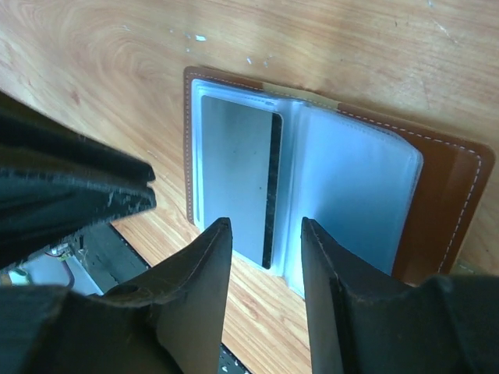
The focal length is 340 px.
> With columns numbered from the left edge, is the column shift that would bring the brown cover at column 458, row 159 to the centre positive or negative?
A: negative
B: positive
A
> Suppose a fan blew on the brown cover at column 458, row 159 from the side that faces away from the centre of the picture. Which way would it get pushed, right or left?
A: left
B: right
A
